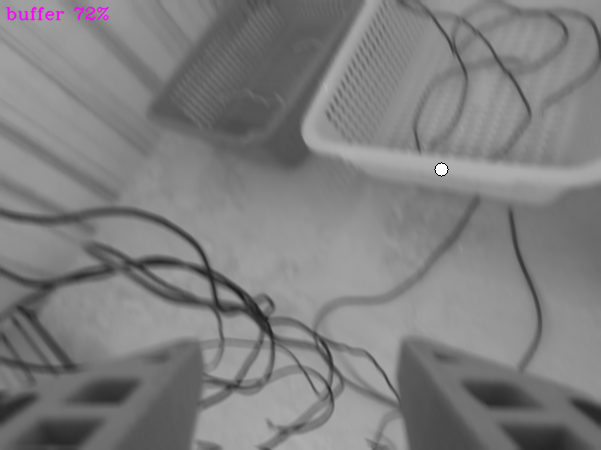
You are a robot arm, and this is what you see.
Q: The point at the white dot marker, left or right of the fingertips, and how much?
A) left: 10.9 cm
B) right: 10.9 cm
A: B) right: 10.9 cm
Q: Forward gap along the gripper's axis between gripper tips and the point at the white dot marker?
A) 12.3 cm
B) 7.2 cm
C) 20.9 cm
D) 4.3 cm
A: C) 20.9 cm
